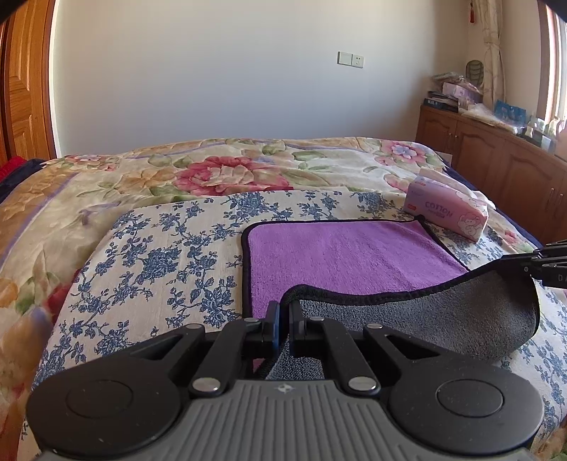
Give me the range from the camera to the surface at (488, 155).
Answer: ~103cm
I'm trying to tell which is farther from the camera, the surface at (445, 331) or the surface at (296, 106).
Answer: the surface at (296, 106)
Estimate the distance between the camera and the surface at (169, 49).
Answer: ~106cm
